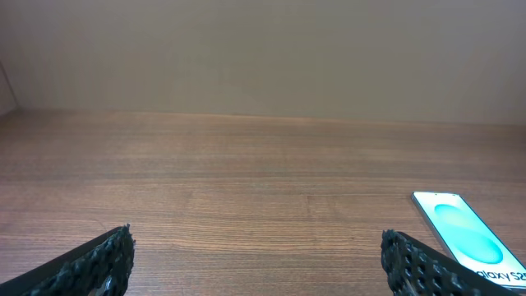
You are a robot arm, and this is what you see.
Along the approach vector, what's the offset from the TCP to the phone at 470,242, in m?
about 0.162m

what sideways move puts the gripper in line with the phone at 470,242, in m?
right by 0.246m

